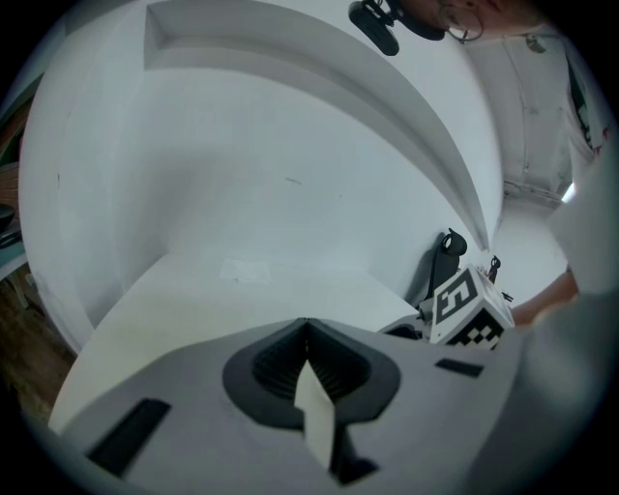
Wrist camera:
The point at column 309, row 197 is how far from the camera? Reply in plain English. I'd say 43.3 cm.
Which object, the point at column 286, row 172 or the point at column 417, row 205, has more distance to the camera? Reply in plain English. The point at column 417, row 205 is further.
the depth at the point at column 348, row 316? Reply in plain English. It's roughly 33.2 cm from the lens.
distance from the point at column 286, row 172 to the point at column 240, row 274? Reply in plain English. The distance is about 30.9 cm.
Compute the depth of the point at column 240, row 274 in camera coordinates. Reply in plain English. 36.7 cm.
